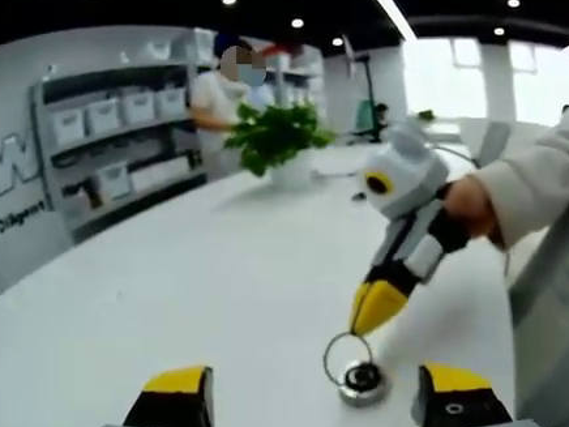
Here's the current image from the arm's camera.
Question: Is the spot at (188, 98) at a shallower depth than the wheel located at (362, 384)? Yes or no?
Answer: No.

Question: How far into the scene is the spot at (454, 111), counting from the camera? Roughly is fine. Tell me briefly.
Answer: The spot at (454, 111) is at a depth of 382 cm.

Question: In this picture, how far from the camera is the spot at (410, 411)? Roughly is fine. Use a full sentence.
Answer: The distance from the camera to the spot at (410, 411) is 16 cm.

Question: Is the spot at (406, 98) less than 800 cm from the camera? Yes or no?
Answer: Yes.

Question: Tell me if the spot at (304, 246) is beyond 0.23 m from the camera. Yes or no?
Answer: Yes.

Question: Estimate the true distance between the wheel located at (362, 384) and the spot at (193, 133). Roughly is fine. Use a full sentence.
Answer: Taking depth into account, the wheel located at (362, 384) and the spot at (193, 133) are 298 cm apart.

